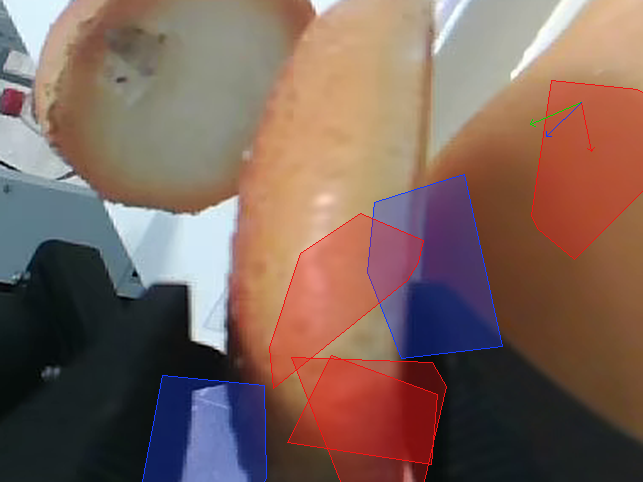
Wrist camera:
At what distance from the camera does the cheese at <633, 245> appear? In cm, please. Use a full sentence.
The image puts the cheese at <633, 245> at a depth of 14.4 centimetres.
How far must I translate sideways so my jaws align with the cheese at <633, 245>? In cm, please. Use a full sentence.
The lateral move that lines the hand up with the cheese at <633, 245> is 5.9 centimetres right.
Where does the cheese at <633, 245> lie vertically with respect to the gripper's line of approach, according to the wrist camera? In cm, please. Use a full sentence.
Looking through the wrist camera, the vertical separation between the gripper's forward line and the cheese at <633, 245> is 0.3 centimetres up.
